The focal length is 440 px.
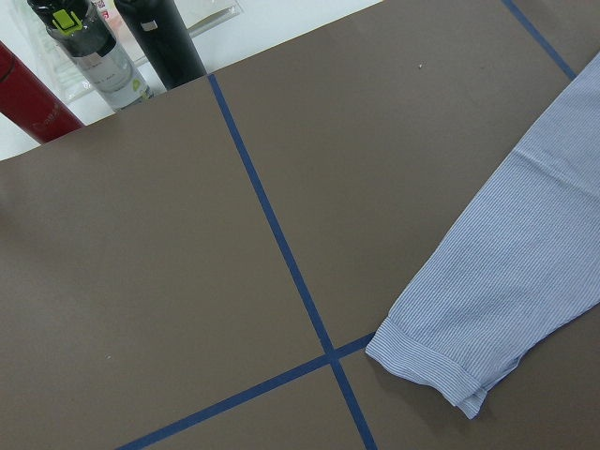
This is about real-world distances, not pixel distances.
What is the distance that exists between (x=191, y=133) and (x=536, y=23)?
0.465 metres

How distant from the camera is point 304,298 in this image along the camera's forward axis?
18.31 inches

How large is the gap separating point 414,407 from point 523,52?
0.446 m

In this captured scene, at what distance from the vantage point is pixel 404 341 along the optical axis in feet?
1.424

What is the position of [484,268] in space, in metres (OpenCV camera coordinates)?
(0.191, 0.043, 0.453)

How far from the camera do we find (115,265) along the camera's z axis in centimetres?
50.4

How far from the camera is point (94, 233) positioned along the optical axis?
1.712 feet

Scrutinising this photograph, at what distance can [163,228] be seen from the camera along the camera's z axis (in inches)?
20.24

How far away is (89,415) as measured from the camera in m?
0.447

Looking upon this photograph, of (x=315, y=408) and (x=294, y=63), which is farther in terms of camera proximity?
(x=294, y=63)

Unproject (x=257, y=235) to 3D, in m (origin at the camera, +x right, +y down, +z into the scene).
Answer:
(-0.049, 0.009, 0.497)

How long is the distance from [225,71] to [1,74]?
10.54 inches

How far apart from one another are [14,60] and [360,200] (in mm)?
457

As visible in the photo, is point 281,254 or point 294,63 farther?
point 294,63

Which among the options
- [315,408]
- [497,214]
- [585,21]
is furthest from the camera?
[585,21]

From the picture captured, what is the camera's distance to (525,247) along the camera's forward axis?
17.97 inches

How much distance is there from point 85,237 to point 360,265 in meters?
0.327

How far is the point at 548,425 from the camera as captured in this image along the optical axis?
0.399 metres

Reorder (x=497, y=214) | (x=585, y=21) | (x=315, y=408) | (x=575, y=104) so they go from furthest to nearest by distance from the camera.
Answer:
1. (x=585, y=21)
2. (x=575, y=104)
3. (x=497, y=214)
4. (x=315, y=408)

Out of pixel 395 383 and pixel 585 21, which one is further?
pixel 585 21

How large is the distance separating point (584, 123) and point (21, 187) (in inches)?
27.17

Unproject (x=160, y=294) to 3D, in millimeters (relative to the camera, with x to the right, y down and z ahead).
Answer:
(-155, 75, 485)

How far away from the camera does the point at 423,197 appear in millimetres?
492
